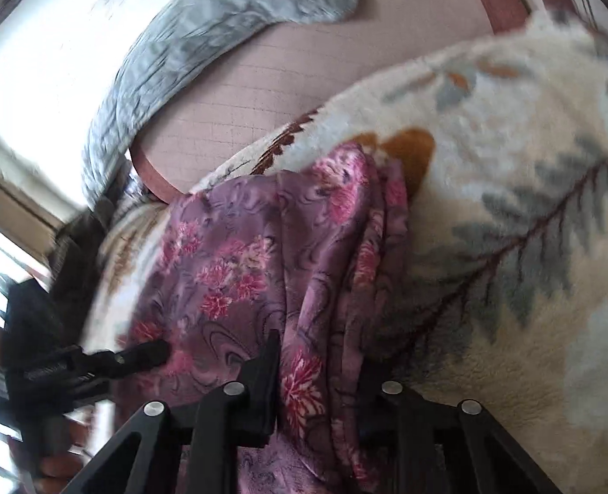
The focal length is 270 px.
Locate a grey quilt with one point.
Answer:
[199,34]

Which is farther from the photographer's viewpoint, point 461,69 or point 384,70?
point 384,70

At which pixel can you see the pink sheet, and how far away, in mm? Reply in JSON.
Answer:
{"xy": [261, 95], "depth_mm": 333}

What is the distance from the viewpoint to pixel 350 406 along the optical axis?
0.250 feet

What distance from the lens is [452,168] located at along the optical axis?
5.43 inches

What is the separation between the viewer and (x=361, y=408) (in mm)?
69

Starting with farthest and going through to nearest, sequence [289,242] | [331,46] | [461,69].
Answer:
[331,46] > [461,69] > [289,242]

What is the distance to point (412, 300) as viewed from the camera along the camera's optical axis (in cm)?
11.7

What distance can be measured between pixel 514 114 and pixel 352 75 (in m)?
0.228

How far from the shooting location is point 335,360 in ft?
0.293

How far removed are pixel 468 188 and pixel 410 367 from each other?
0.321ft

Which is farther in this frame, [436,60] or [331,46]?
[331,46]

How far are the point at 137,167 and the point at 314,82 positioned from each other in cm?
38.5

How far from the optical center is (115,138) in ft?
1.120

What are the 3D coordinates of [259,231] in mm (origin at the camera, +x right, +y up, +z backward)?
(-24, 9, -148)

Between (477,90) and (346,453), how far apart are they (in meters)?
0.249

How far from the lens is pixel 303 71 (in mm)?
300

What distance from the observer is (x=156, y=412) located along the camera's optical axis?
0.195 feet

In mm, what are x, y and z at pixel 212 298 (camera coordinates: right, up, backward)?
(-52, -29, -144)
